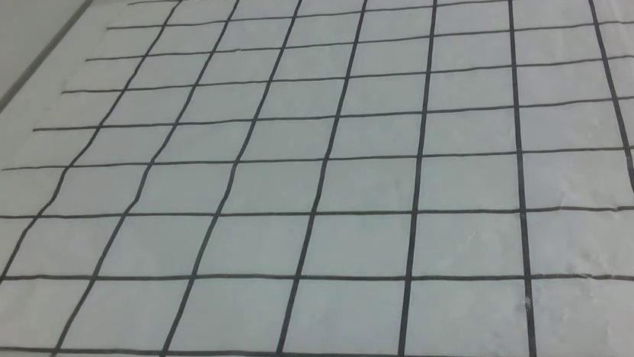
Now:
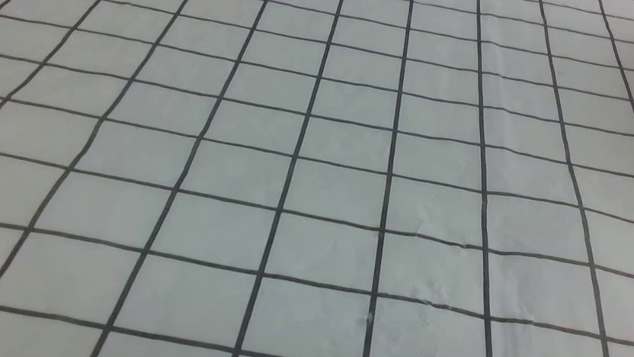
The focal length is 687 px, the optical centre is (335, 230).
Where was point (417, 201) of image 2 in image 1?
[555, 172]
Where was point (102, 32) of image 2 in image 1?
[220, 82]
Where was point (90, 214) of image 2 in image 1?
[241, 253]
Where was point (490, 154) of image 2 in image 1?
[625, 106]
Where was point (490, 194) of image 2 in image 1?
[633, 149]
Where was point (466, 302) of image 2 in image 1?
[630, 267]
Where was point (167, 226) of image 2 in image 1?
[312, 250]
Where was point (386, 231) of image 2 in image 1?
[527, 211]
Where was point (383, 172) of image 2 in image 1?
[512, 151]
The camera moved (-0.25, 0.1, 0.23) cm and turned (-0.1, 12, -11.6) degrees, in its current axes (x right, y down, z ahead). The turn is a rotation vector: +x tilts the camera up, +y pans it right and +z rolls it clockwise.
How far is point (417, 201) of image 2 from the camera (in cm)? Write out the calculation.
In image 1: (555, 172)
Lens distortion: small
Without the rotation = (555, 172) rotated by (0.1, -12, 11.6) degrees = (412, 203)
Parallax in x = 412 - 417 = -5 px, too small to triangulate
Depth by eye ≈ 31.6 cm
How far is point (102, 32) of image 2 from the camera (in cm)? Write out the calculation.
In image 1: (220, 82)
Lens distortion: small
Without the rotation = (220, 82) rotated by (0.1, -12, 11.6) degrees = (100, 36)
Parallax in y = 36 - 32 = 4 px, too small to triangulate
Depth by eye ≈ 37.3 cm
